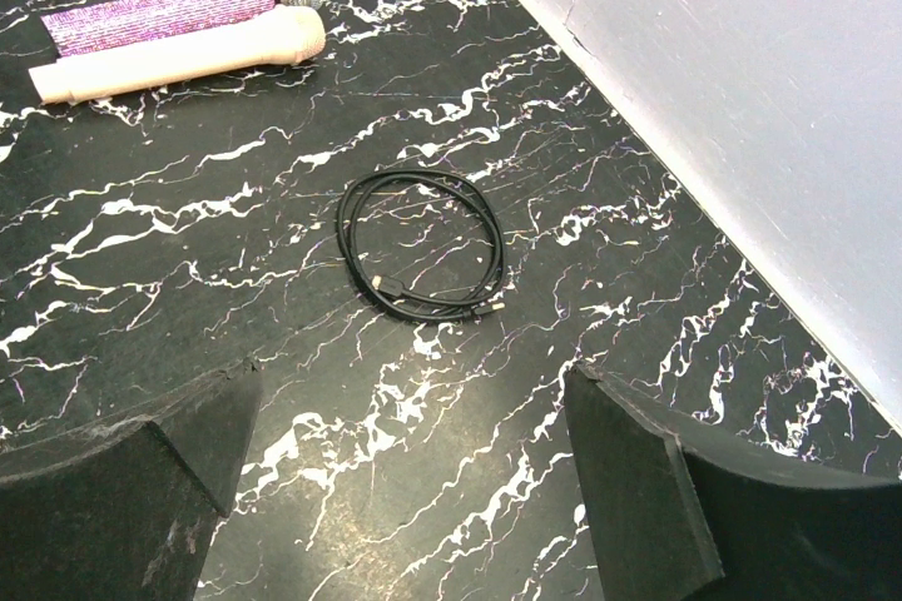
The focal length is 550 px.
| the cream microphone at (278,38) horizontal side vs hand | left |
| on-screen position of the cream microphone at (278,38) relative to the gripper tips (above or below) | above |
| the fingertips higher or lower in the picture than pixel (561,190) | lower |
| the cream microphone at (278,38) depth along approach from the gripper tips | 16 in |
